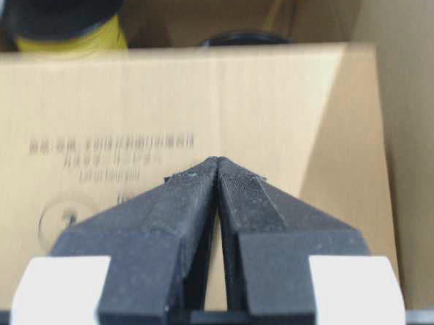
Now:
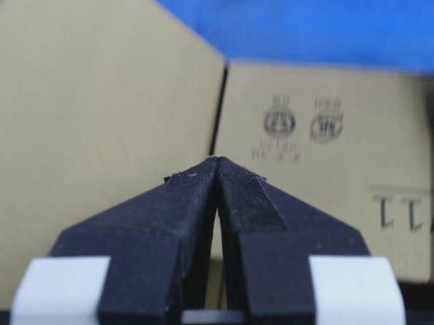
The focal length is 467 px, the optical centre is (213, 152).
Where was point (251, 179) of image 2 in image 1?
on the gripper
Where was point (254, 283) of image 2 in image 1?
on the gripper
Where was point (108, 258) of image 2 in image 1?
on the gripper
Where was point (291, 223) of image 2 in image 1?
on the gripper
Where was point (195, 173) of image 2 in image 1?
on the gripper
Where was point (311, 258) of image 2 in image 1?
on the gripper
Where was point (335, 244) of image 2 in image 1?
on the gripper
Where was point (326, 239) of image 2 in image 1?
on the gripper
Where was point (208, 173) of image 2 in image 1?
on the gripper
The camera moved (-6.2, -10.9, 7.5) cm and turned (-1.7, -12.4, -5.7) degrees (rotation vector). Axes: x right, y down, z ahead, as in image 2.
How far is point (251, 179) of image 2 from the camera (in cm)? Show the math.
In image 1: it moves with the camera, so can't triangulate
Depth by eye ≈ 12.6 cm
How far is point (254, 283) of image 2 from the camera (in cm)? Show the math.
In image 1: it moves with the camera, so can't triangulate
Depth by eye ≈ 6.6 cm
